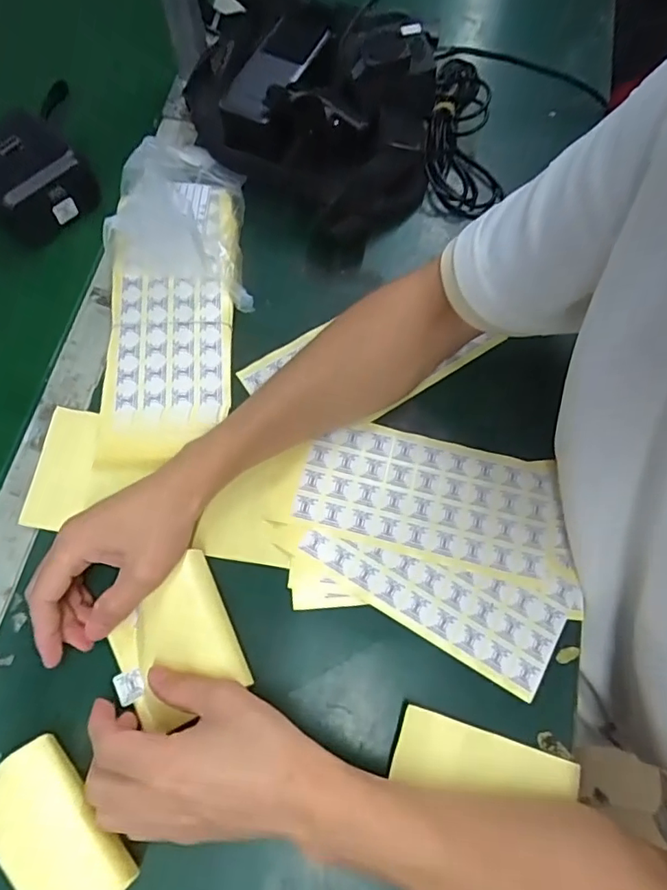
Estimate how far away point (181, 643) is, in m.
0.344
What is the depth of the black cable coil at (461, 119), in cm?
51.4
